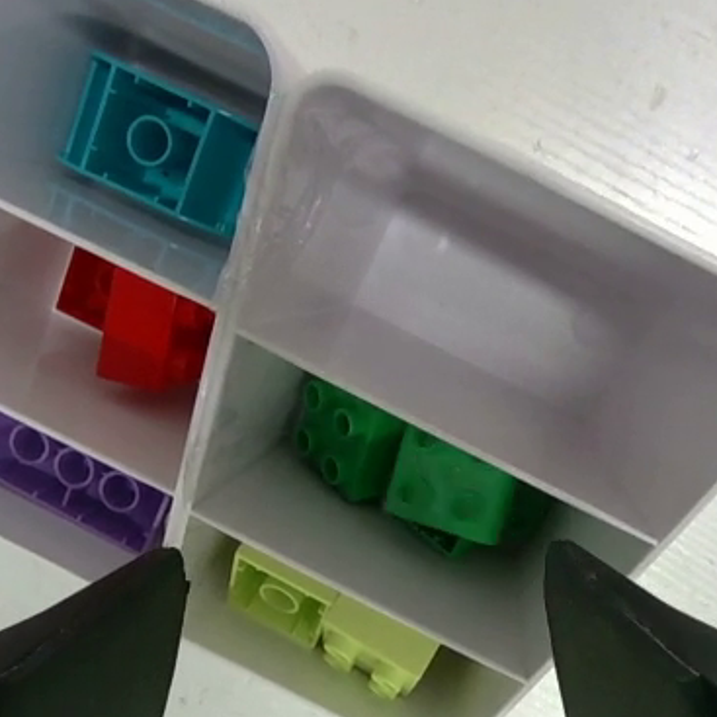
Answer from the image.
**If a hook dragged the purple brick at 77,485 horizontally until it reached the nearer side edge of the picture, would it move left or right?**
left

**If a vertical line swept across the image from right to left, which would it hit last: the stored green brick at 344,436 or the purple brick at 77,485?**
the purple brick

